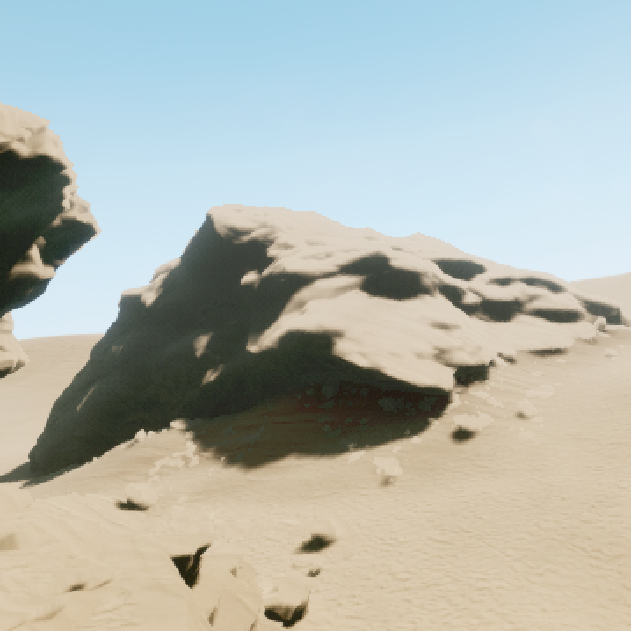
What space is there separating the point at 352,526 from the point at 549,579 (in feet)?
29.5

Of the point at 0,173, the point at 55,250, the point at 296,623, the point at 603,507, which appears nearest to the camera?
the point at 0,173

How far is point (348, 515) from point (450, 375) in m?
13.2

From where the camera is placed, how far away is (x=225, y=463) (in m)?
36.7

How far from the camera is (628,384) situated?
34196 mm

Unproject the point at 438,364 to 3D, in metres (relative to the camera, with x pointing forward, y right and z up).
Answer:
(37.27, 8.33, -3.09)

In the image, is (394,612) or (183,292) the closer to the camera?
(394,612)

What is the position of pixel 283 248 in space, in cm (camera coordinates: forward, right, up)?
(5369, -268, 657)

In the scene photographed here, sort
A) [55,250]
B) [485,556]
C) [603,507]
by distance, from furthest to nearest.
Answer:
[603,507], [485,556], [55,250]

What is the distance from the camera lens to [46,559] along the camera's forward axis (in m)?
11.8

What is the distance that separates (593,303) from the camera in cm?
5020

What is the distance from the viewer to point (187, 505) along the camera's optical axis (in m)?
33.1

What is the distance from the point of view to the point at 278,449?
118 ft

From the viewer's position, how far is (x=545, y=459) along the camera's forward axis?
2795 centimetres

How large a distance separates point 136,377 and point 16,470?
1539 centimetres

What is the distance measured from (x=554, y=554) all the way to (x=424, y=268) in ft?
95.5

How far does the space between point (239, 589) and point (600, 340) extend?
40.6 m

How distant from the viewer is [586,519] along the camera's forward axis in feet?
70.4

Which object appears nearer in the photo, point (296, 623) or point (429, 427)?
point (296, 623)

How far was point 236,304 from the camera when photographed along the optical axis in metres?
52.0

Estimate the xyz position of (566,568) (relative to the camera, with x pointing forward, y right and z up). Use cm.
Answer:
(1886, 834, -815)

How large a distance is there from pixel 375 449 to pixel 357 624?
579 inches

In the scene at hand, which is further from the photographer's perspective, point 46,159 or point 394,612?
point 394,612
